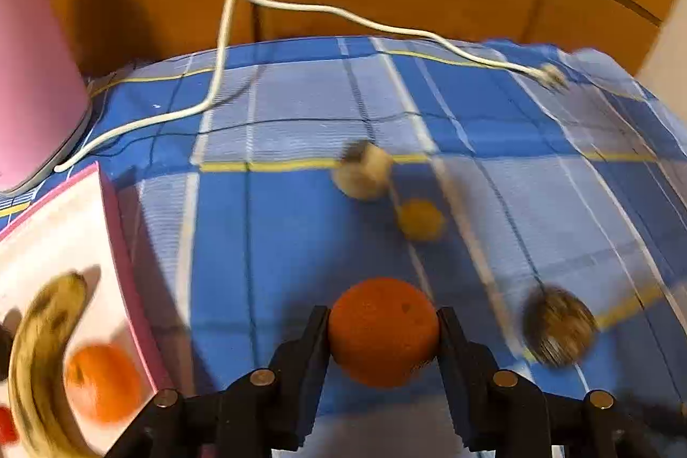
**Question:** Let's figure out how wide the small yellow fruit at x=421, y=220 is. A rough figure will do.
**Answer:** 3cm.

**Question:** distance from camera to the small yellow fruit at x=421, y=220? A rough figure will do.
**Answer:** 19cm.

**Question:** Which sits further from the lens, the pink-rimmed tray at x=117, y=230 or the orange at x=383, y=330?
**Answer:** The pink-rimmed tray.

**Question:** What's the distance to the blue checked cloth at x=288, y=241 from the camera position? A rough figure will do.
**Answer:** 18cm.

